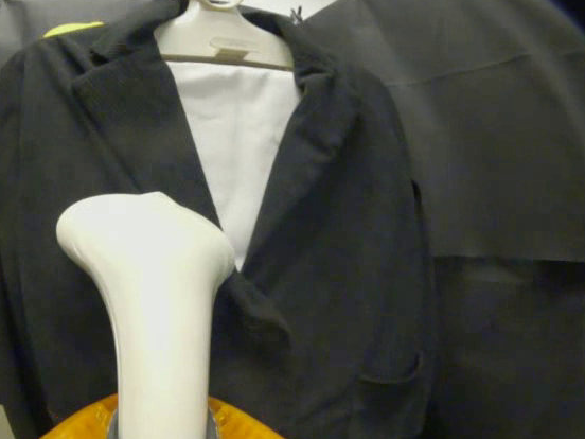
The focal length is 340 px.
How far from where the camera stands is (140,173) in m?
0.204

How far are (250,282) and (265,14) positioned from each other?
0.322m

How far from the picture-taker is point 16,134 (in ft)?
0.594

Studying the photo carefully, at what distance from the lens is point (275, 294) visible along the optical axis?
23.6 centimetres

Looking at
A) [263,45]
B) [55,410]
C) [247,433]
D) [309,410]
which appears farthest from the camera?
[263,45]

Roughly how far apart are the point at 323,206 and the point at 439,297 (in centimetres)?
46.4

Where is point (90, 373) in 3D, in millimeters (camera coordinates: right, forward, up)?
(-125, 171, -116)

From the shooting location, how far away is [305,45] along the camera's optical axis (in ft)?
0.982

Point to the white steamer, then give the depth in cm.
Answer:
[155,352], 10.2 cm

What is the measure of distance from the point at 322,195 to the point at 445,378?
1.849 ft

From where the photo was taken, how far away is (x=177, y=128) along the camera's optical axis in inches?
8.65

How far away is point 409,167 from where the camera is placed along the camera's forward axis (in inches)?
13.74

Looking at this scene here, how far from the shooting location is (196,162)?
0.222m

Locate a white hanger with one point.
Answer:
(220, 34)

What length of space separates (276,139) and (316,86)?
0.070m

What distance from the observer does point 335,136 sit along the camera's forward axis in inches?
10.46

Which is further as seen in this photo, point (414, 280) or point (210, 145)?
point (414, 280)

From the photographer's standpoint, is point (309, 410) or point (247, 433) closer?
point (247, 433)

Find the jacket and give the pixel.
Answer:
(61, 158)

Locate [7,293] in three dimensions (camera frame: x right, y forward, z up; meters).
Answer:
(-0.193, 0.170, -0.055)
